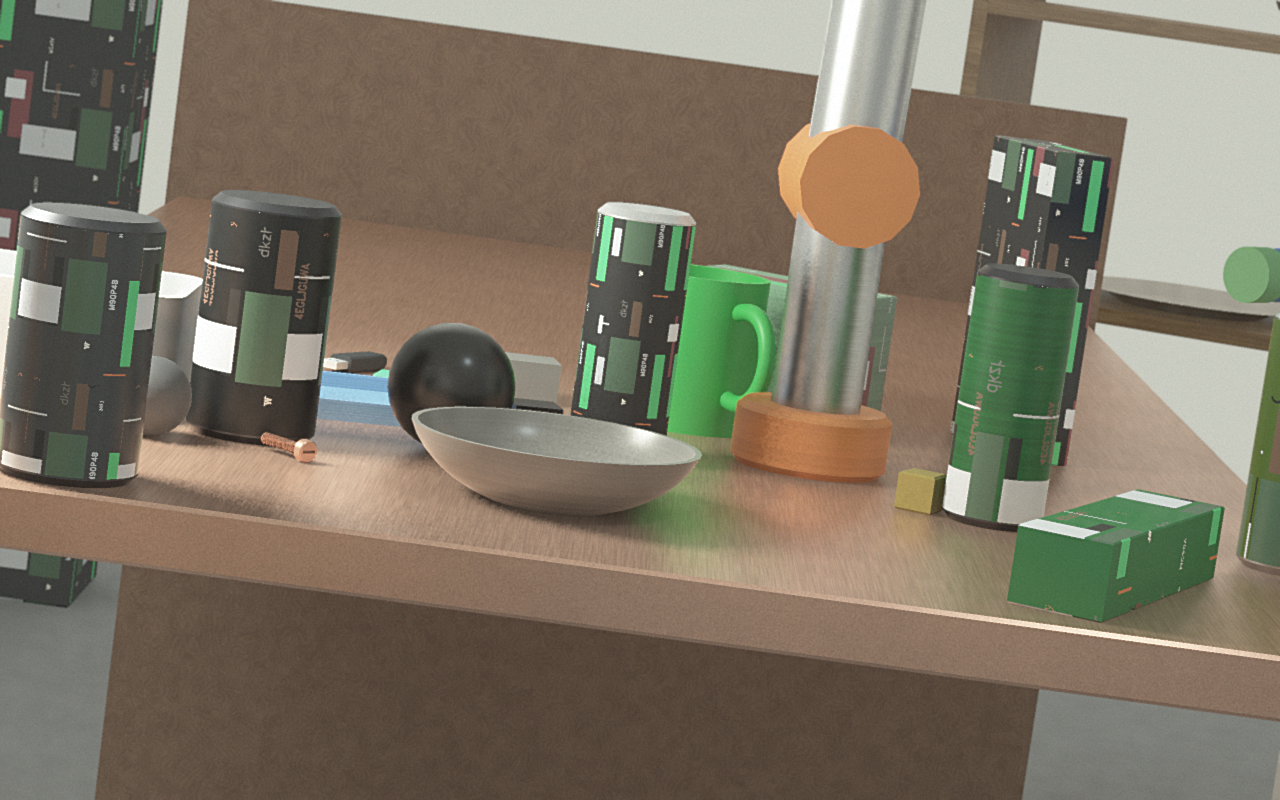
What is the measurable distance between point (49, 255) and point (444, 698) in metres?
1.489

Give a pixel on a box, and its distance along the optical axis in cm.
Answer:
[1114, 554], 160.1 cm

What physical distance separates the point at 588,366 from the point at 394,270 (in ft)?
2.544

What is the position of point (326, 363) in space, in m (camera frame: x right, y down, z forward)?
(-0.183, -0.021, 2.055)

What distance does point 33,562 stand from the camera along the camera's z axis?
4.353 metres

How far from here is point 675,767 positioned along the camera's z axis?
3030 mm

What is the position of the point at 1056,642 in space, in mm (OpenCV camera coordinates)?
(187, 109, 1581)

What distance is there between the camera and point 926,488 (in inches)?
72.34

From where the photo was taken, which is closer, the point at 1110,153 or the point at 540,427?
the point at 540,427

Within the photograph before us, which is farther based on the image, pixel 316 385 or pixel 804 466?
pixel 804 466

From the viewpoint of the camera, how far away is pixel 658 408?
6.161 ft

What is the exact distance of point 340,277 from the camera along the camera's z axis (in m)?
2.539

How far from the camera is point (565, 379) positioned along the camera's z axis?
2166mm

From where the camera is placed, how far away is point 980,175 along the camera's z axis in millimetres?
2957

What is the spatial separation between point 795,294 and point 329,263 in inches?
11.03

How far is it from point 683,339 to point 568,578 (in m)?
0.439

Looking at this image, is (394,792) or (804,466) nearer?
(804,466)

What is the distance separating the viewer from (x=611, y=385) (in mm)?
1868
